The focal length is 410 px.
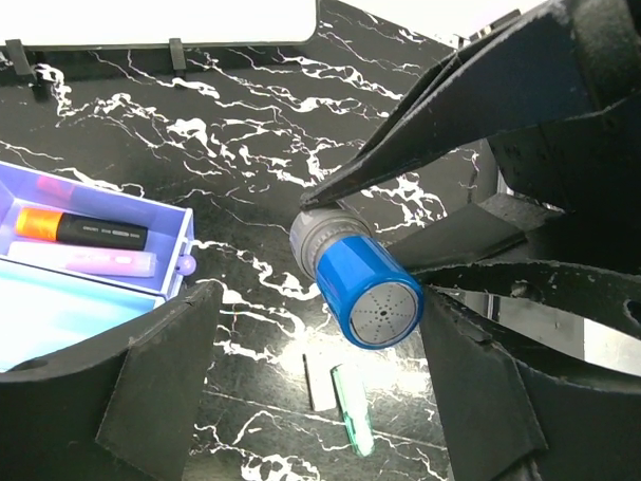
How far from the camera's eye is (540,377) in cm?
6.9

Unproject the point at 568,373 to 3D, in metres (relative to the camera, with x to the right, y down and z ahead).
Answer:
(0.044, 0.024, 0.072)

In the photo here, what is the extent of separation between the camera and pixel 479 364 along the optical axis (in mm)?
92

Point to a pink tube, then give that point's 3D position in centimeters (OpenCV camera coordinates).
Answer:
(90,262), at (-20.2, 1.9, 36.0)

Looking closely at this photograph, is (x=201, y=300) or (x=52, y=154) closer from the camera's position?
(x=201, y=300)

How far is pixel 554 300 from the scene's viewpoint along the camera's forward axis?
0.380 ft

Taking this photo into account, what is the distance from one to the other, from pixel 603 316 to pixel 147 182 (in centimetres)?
40.6

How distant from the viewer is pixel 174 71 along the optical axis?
460 mm

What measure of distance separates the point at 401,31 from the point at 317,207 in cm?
50.1

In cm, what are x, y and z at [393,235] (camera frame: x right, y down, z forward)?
(8.3, -0.6, 47.0)

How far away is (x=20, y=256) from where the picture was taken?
1.135 feet

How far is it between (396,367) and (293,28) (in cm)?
40.2

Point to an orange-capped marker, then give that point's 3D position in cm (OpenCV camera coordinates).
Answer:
(79,229), at (-21.5, -0.9, 36.7)

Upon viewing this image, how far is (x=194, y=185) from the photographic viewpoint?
42.7 cm

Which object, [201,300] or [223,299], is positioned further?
[223,299]

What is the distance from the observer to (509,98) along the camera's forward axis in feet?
0.296

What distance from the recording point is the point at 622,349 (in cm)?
50.4

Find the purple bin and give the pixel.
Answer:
(172, 248)

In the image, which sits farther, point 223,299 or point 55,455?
point 223,299

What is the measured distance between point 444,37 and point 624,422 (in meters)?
0.648
